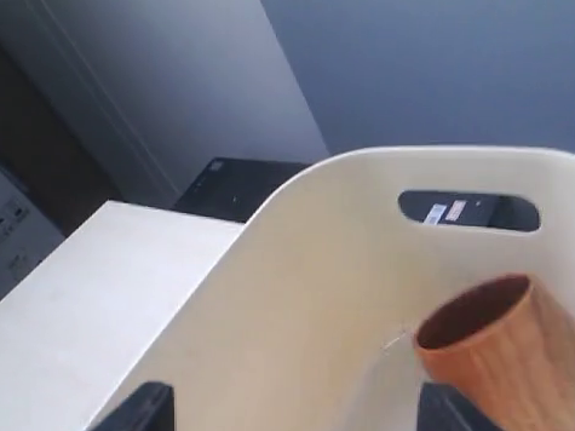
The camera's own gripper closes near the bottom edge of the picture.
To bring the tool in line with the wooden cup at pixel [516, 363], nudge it right.
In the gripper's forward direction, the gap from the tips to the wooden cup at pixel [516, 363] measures 12.6 cm.
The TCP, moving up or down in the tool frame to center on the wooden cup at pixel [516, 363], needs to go 5.9 cm down.
